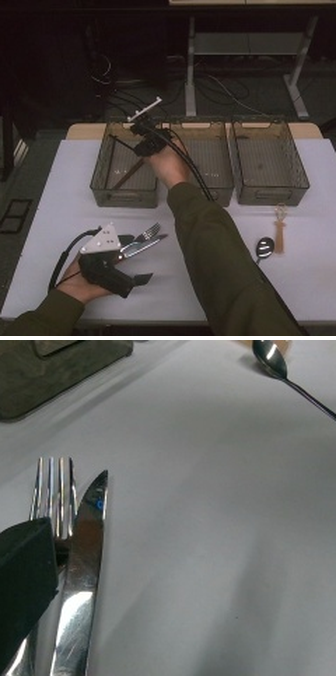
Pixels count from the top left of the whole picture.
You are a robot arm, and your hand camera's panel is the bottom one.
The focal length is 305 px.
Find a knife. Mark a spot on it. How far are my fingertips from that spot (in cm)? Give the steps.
Where the fingertips would meet: pixel (202, 528), depth ≈ 11.4 cm
Knife: pixel (86, 543), depth ≈ 14.4 cm
Ahead = object depth - fingertip depth = 14.4 - 11.4 = 3.0 cm
Right of the fingertips ≈ -5.2 cm
Down from the fingertips ≈ 0.9 cm
Straight-line distance = √(ahead² + right² + down²) = √(3.0² + (-5.2)² + 0.9²) = 6.1 cm
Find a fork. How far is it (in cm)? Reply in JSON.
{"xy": [53, 490], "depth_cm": 16.9}
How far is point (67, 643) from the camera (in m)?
0.116
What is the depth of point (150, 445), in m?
0.204
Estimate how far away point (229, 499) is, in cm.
18.1
